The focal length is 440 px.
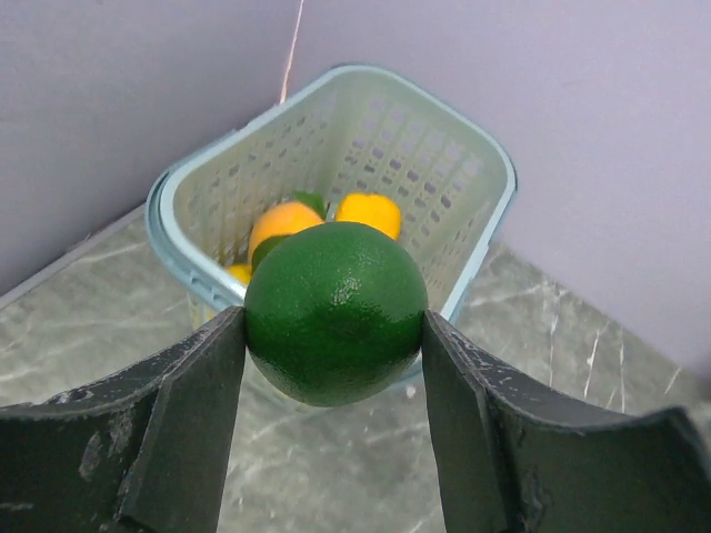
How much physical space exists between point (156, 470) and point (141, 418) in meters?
0.010

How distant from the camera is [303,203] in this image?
0.413m

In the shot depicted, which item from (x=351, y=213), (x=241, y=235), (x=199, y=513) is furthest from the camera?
(x=351, y=213)

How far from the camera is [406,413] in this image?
16.24 inches

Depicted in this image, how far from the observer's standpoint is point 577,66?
1.351 feet

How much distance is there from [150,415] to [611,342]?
0.605m

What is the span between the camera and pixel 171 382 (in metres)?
0.082

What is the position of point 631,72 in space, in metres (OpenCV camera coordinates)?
(0.253, -0.180, 0.393)

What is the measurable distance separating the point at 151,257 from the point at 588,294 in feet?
1.743

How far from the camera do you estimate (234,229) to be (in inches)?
14.68

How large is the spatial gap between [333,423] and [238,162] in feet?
0.774

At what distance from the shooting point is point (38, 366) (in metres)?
0.339

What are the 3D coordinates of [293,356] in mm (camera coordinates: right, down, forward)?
(-18, 26, 130)

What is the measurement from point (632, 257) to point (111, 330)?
55.6 centimetres

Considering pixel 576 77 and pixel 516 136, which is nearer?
pixel 576 77

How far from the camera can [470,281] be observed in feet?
0.993

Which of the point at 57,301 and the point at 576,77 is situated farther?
the point at 576,77

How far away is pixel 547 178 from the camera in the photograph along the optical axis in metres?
0.498

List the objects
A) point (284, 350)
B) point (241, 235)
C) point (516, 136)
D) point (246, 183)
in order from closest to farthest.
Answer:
point (284, 350), point (246, 183), point (241, 235), point (516, 136)

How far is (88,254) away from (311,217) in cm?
21.2

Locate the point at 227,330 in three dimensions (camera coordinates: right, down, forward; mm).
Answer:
(-36, 17, 123)

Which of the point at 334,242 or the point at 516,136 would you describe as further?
the point at 516,136

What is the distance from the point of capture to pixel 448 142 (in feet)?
1.363
